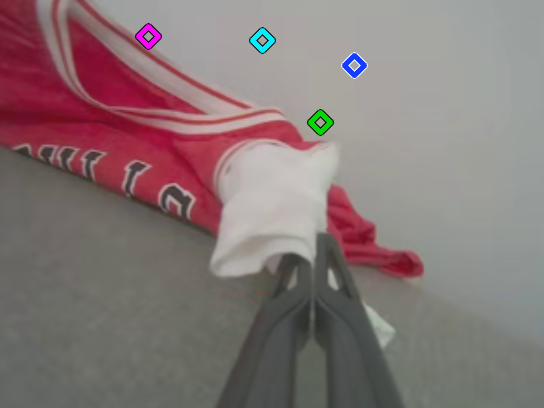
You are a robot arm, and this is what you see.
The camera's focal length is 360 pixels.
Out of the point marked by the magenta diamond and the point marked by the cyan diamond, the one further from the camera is the point marked by the magenta diamond.
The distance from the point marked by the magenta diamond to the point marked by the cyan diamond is 5.6 in.
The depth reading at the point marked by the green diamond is 13.8 in.
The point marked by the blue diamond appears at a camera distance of 12.2 in.
